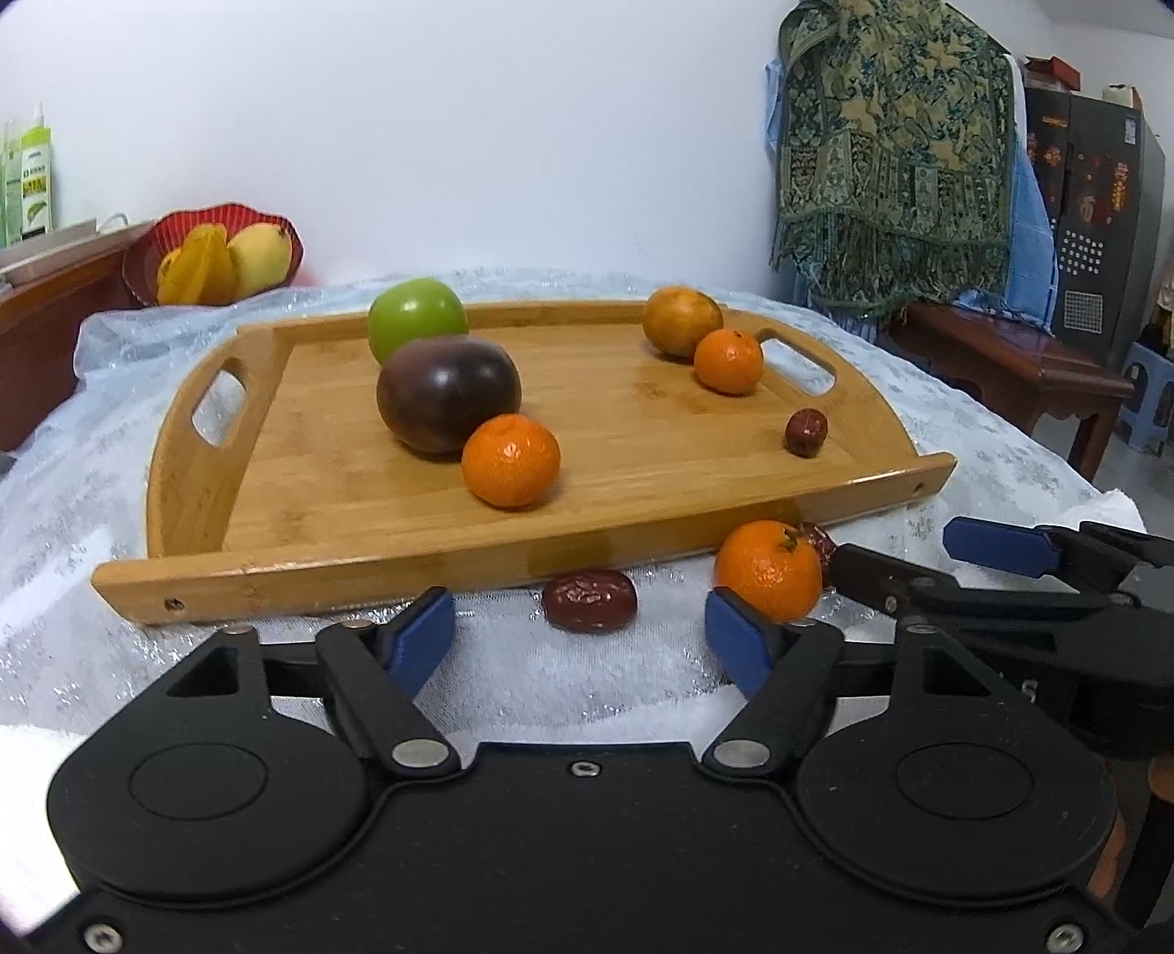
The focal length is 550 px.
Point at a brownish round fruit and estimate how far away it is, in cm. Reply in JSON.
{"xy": [679, 316], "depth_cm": 33.3}
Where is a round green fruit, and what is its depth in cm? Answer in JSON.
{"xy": [413, 310], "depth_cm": 28.0}
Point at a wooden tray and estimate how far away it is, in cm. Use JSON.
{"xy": [312, 511], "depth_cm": 19.9}
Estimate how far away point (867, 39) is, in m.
0.582
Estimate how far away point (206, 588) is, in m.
0.142
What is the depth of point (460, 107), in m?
0.605
